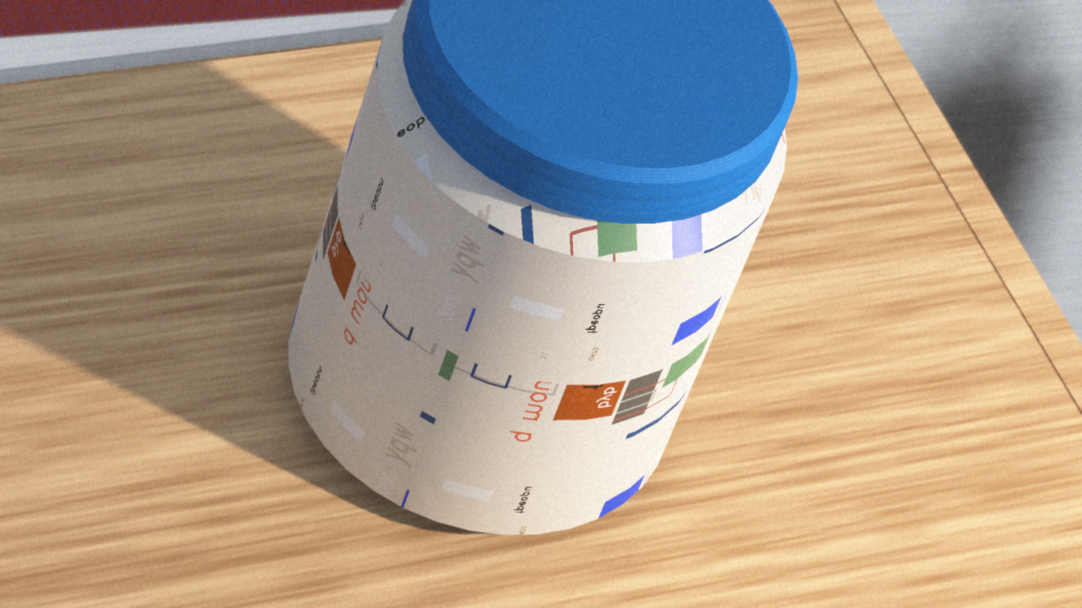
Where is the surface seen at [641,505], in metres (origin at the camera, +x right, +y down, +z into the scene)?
(0.020, 0.041, 0.825)

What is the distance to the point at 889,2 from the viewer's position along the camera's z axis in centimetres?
165.2

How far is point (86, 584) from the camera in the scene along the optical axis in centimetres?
77.6

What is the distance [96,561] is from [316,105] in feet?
0.457

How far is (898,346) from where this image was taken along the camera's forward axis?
873 millimetres

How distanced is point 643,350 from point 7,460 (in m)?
0.128

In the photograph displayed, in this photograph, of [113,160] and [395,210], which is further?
[113,160]

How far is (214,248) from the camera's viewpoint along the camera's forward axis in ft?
2.762

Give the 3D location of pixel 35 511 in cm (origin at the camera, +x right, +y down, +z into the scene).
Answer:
(-9.8, 4.0, 78.5)

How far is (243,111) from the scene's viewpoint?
2.856 ft

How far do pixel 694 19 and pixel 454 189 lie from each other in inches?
2.31

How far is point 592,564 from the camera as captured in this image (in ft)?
2.662

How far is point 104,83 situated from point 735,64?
0.169 meters

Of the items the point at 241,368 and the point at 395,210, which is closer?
the point at 395,210

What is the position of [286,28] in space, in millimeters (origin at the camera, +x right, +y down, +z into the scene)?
(-98, -106, 1553)

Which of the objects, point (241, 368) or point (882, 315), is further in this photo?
point (882, 315)

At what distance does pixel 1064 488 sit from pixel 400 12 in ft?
0.618

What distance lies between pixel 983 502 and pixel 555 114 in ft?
0.537

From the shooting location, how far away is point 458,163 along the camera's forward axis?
0.744m

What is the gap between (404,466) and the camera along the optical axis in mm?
793

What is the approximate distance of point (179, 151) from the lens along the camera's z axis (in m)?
0.858

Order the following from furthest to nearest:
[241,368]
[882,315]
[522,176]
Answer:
[882,315]
[241,368]
[522,176]

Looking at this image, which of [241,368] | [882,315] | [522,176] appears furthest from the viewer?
[882,315]
